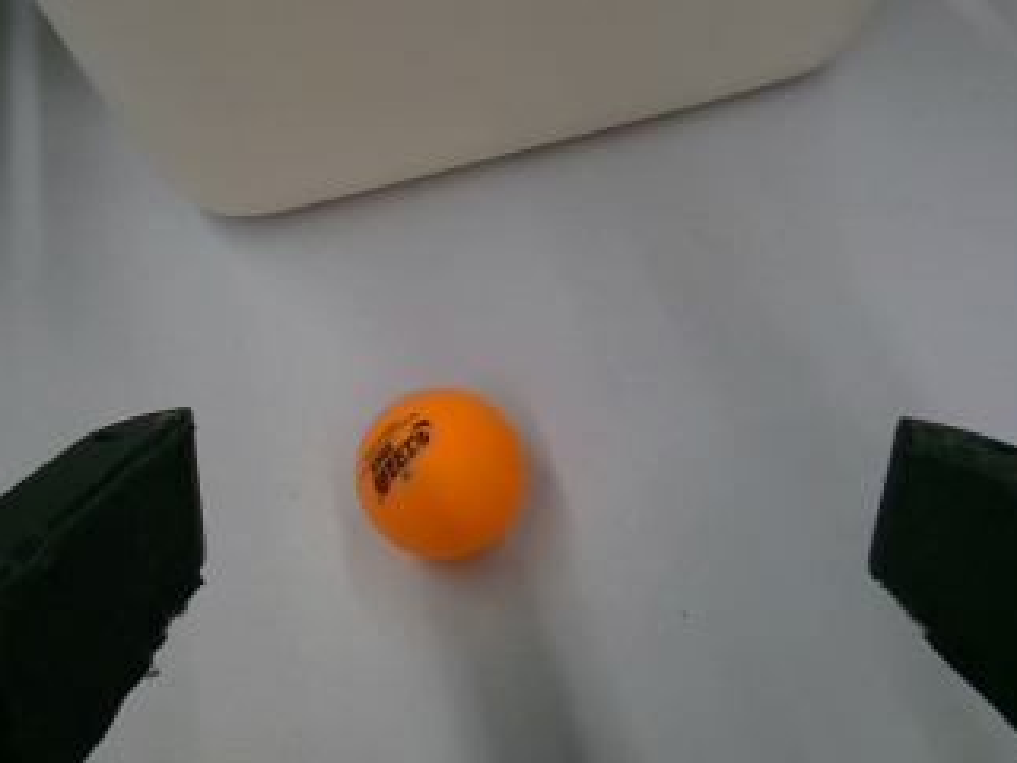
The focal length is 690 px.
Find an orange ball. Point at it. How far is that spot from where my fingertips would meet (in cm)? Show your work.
Where the fingertips would meet: at (520, 421), depth ~ 11.2 cm
Orange ball: at (440, 453), depth ~ 15.1 cm
Ahead = object depth - fingertip depth = 15.1 - 11.2 = 3.9 cm
Right of the fingertips ~ -1.4 cm
Down from the fingertips ~ 0.9 cm
Total distance = sqrt(ahead**2 + right**2 + down**2) = sqrt(3.9**2 + (-1.4)**2 + 0.9**2) = 4.2 cm
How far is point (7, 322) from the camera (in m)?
0.212
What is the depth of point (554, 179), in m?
0.230
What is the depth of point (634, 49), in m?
0.199
